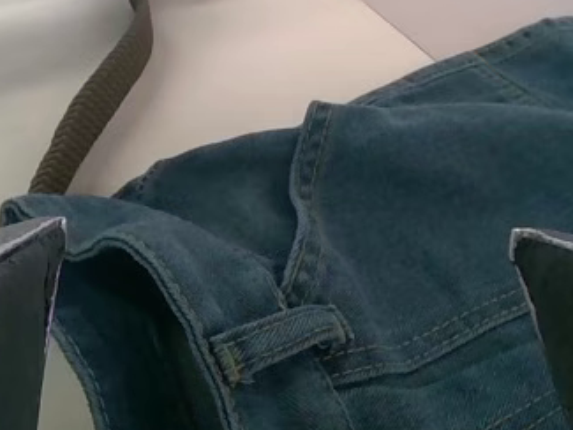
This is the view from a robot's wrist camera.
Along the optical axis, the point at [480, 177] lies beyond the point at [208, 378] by 10.4 centimeters.
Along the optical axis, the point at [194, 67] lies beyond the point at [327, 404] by 15.3 centimeters.
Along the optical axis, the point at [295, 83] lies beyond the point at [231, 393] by 16.6 centimeters.
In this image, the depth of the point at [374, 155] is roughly 28.5 centimeters.
